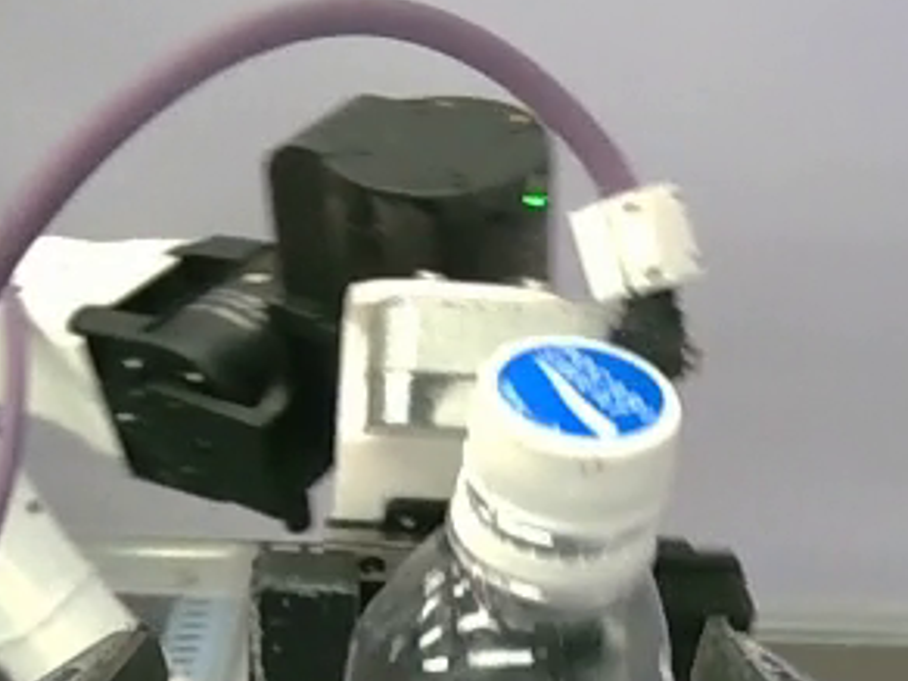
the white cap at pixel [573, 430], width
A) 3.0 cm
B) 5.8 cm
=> A) 3.0 cm
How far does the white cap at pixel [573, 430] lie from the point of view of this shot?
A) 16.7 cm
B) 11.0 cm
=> A) 16.7 cm
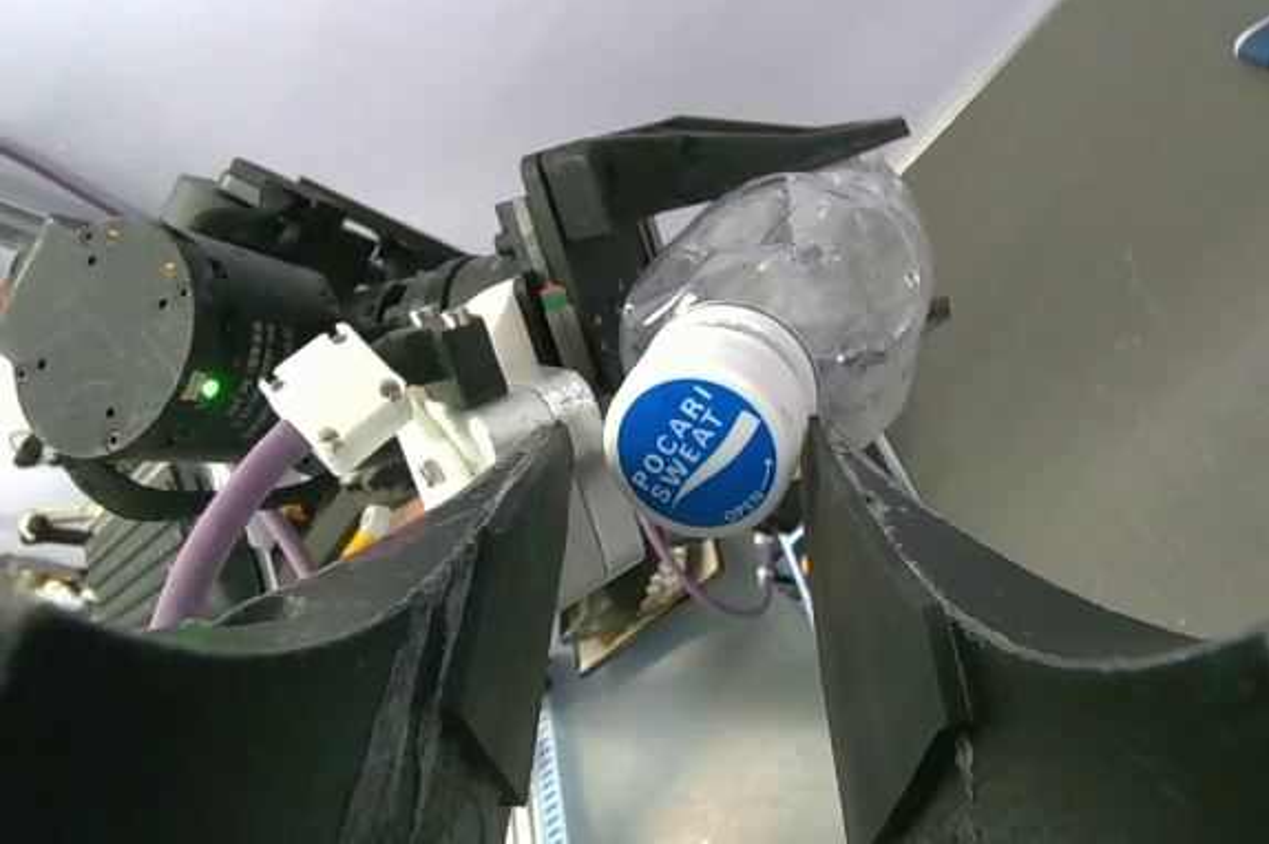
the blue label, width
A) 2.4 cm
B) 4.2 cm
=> A) 2.4 cm
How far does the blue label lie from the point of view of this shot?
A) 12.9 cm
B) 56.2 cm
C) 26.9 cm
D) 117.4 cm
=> A) 12.9 cm
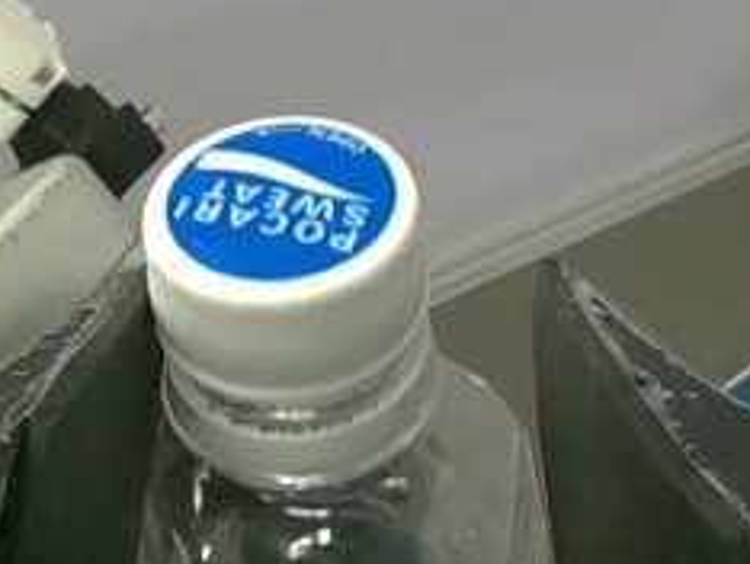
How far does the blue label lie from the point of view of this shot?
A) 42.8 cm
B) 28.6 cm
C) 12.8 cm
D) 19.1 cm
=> C) 12.8 cm
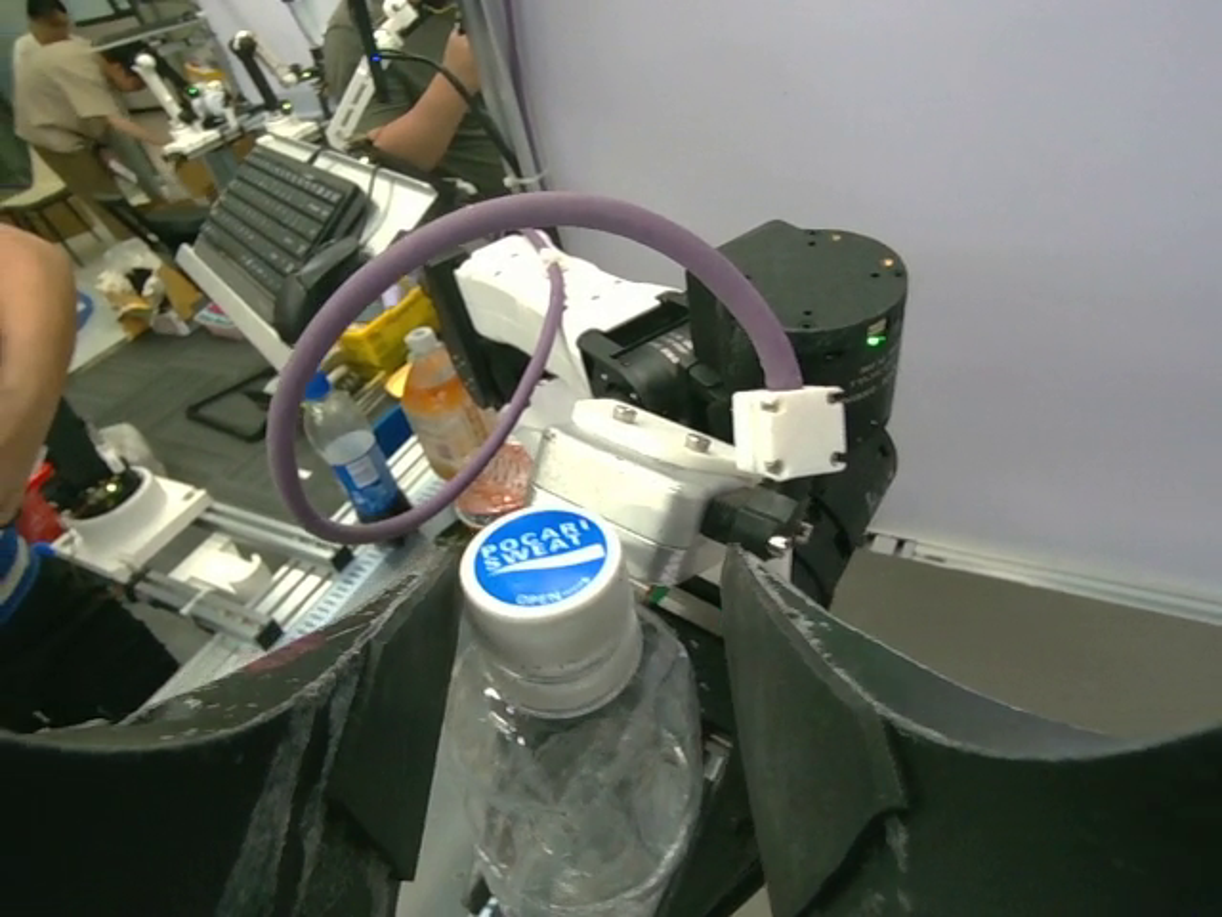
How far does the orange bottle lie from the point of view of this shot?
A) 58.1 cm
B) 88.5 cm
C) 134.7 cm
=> B) 88.5 cm
